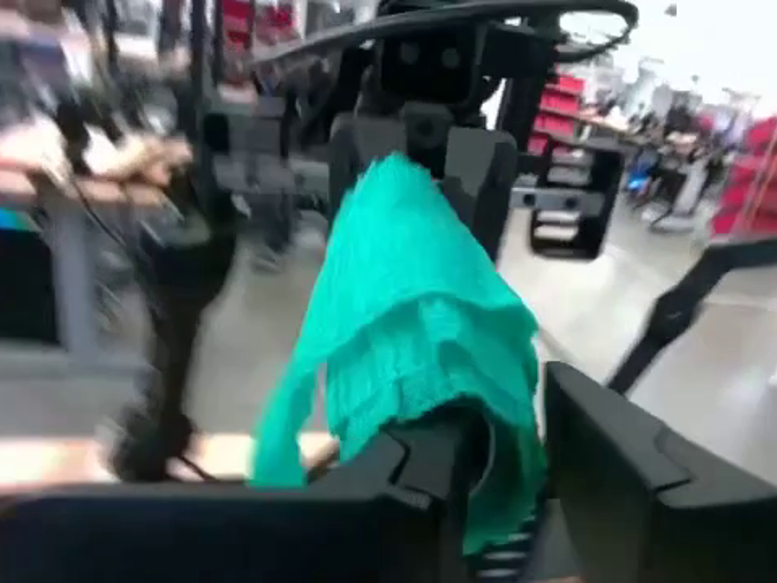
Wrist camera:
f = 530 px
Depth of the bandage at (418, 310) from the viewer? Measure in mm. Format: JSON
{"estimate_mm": 100}
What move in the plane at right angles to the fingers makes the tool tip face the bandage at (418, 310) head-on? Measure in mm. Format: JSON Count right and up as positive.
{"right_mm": -18, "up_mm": 19}
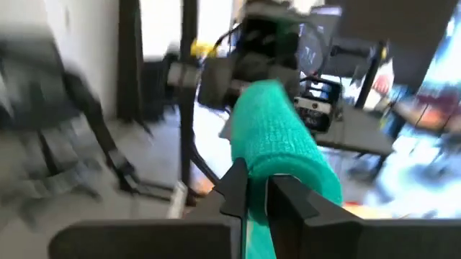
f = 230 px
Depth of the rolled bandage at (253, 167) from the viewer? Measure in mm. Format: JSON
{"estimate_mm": 91}
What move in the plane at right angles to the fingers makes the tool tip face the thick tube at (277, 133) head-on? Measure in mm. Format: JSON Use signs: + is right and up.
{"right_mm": 8, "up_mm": 18}
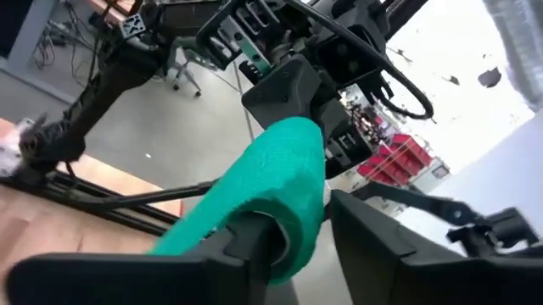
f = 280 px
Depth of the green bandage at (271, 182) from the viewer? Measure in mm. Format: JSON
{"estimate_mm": 91}
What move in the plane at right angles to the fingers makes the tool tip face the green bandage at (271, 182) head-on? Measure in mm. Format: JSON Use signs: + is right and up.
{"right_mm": -11, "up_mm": 16}
